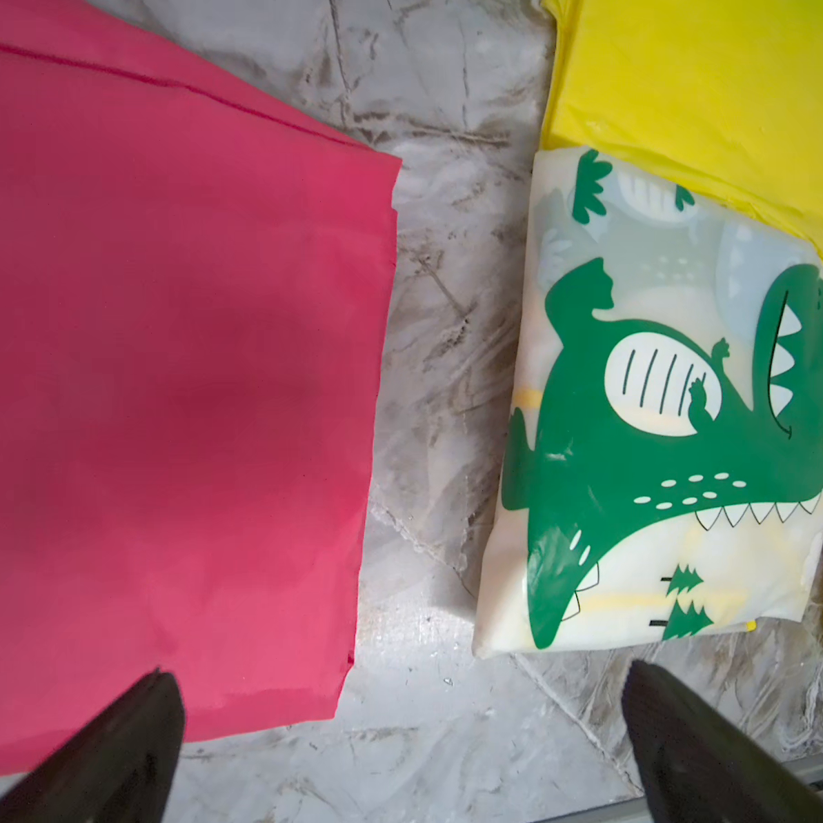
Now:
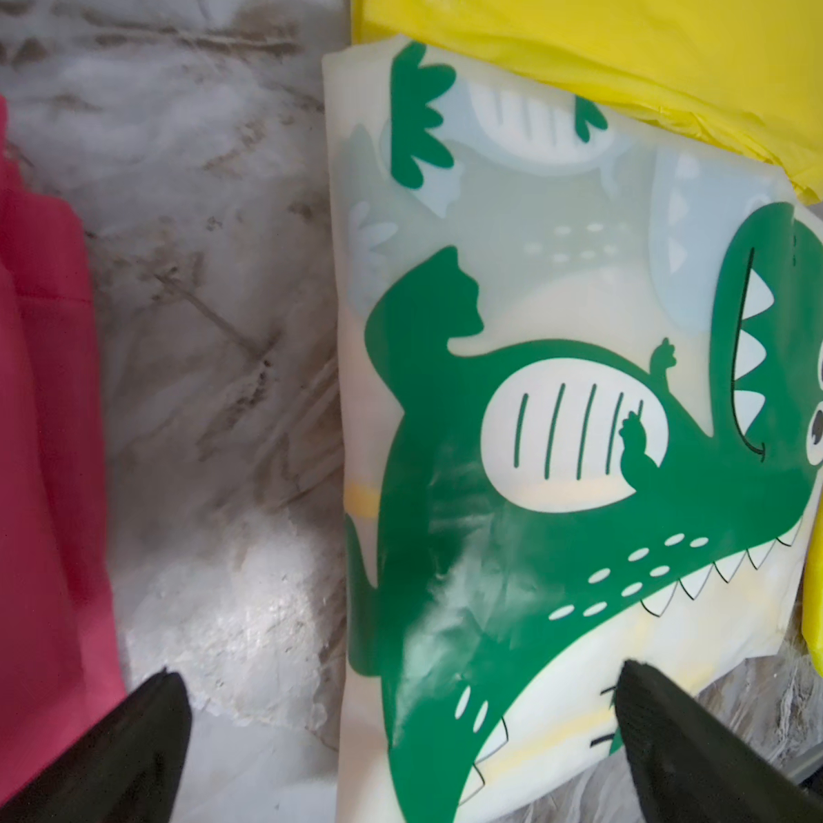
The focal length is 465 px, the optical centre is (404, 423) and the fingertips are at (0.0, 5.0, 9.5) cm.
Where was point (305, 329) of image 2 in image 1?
[490, 305]
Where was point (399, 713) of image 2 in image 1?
[535, 536]
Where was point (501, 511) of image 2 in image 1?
[612, 419]
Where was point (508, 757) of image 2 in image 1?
[597, 598]
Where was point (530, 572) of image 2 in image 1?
[625, 466]
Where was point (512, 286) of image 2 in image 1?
[631, 286]
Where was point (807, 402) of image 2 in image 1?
out of view
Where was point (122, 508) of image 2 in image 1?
[381, 388]
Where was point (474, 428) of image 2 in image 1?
[602, 364]
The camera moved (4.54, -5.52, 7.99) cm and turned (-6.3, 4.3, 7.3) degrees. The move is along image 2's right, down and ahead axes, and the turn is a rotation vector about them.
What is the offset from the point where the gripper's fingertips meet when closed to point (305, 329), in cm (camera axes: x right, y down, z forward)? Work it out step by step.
In image 1: (490, 305)
Lens distortion: small
With the camera's turn undone = (490, 305) rotated by (6.3, -4.3, -7.3) degrees = (437, 242)
Disparity in x = 437 - 305 = 132 px
Pixels from centre = 437 - 404 = 33 px
Depth = (focal length × move right - pixels from centre × move ahead) / disparity = (465 × 4.54 - 33 × 7.99) / 132 = (2111.1 - 263.67) / 132 = 1847.43 / 132 = 14.0 cm
Right of the camera = (x - centre x) × depth / focal length = (305 - 404) × 14.0 / 465 = -3.0 cm
Down from the camera = (y - centre y) × depth / focal length = (329 - 423) × 14.0 / 465 = -2.8 cm
From the fingertips = (right, down, depth) - fingertips = (-3.0, -2.8, 14.0) - (0.0, 5.0, 9.5) = (-3.0, -7.8, 4.5) cm
Between the fingers? no
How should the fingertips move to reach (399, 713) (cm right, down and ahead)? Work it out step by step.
In image 1: (535, 536)
Lens distortion: small
With the camera's turn undone = (535, 536) rotated by (6.3, -4.3, -7.3) degrees = (506, 467)
Disparity in y = 467 - 713 = -246 px
Pixels from centre = 467 - 423 = 44 px
Depth = (focal length × move down - pixels from centre × move ahead) / disparity = (465 × (-5.52) - 44 × 7.99) / (-246) = (-2566.8 - 351.56) / (-246) = -2918.36 / (-246) = 11.9 cm
Right of the camera ≈ -0.1 cm
Down from the camera ≈ 6.9 cm
From the fingertips = (right, down, depth) - fingertips = (-0.1, 6.9, 11.9) - (0.0, 5.0, 9.5) = (-0.1, 1.9, 2.4) cm
Between the fingers? no
